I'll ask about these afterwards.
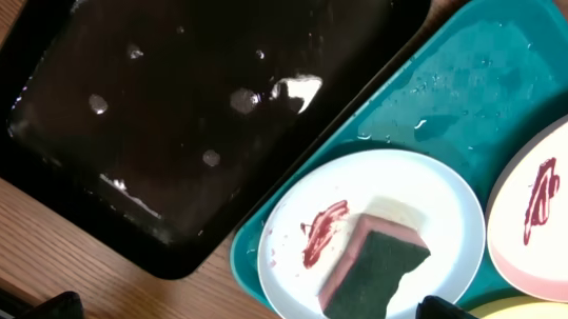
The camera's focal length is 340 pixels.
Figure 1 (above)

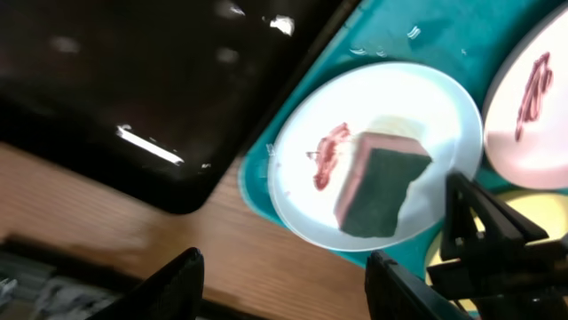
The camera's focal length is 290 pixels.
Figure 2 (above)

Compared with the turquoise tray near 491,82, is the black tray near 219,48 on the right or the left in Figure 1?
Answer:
left
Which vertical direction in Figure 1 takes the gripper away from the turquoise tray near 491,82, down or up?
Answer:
down
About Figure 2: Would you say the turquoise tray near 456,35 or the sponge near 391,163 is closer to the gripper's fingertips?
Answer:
sponge
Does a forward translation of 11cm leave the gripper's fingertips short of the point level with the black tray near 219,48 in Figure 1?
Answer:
Yep
